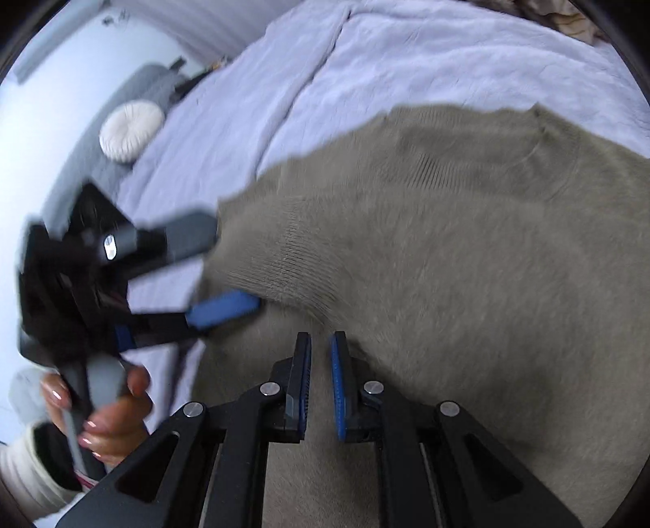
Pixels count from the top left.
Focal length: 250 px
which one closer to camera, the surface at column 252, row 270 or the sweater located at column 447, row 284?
sweater located at column 447, row 284
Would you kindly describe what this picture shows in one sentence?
A brownish-olive sweater lies on a pale lilac bed cover, with a gripper's two fingers at the bottom edge and a second gripper held by a person's hand on the left.
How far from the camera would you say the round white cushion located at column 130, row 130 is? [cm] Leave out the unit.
76.3
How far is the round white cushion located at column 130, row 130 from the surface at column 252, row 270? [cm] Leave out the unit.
123.0
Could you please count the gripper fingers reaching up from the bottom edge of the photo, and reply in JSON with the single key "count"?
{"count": 2}
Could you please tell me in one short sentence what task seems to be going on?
Someone seems to be folding or arranging a sweater on a bed using hand-held grippers.
